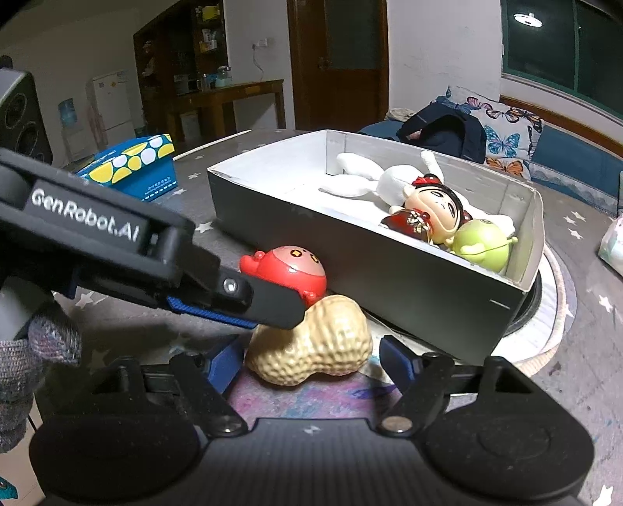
Give me the range from the camera to the spot at pixel <403, 336>. Use a full sentence. From the viewpoint of this photo, the spot at pixel <403, 336> is 187 millimeters away.
Does the gap between the lens and the spot at pixel <265, 224> exceed 180 millimeters? Yes or no? yes
Camera distance of the spot at pixel <448, 101>? Use a full sentence. The range from the camera to the spot at pixel <448, 101> is 1328 millimeters.
